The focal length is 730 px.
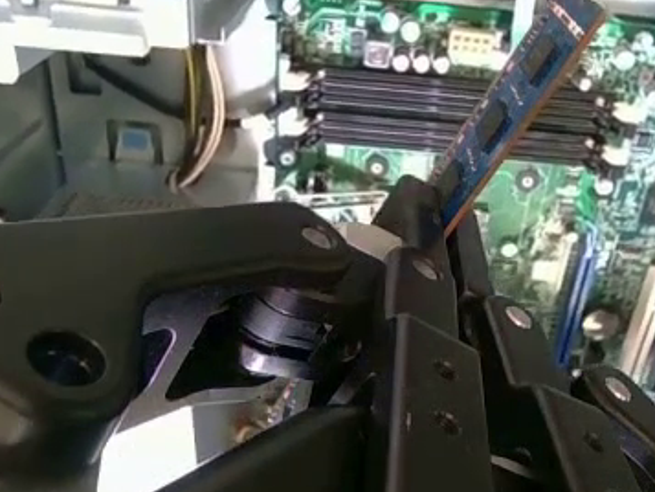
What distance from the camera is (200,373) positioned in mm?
105

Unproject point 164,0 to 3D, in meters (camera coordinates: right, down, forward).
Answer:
(-0.039, -0.059, 0.180)

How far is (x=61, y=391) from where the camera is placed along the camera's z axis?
6.9 cm

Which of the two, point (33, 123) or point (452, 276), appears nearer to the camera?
point (452, 276)

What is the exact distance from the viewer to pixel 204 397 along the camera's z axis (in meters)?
0.104

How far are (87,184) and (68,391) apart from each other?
0.314 meters

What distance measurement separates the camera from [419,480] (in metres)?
0.071

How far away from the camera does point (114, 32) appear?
0.588ft

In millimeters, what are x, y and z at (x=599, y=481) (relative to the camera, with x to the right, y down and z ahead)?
(31, 27, 80)

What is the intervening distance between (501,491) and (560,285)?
0.315m

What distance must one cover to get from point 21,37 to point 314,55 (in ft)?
0.544

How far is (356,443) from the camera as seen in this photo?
0.083 meters

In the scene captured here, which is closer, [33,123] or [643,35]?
[643,35]

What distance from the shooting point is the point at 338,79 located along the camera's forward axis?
1.078ft

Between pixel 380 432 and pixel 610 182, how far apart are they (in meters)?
0.304

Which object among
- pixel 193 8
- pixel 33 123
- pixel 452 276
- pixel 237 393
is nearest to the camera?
pixel 237 393

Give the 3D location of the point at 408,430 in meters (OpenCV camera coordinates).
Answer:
(0.009, 0.020, 0.077)

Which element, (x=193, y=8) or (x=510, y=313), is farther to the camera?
(x=193, y=8)

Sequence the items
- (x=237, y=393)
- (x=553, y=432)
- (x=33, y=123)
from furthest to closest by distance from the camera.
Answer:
1. (x=33, y=123)
2. (x=237, y=393)
3. (x=553, y=432)

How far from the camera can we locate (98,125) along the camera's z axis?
36.7 centimetres

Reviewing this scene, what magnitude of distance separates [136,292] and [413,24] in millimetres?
254

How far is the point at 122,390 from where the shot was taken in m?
0.073

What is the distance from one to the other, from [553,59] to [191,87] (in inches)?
9.41
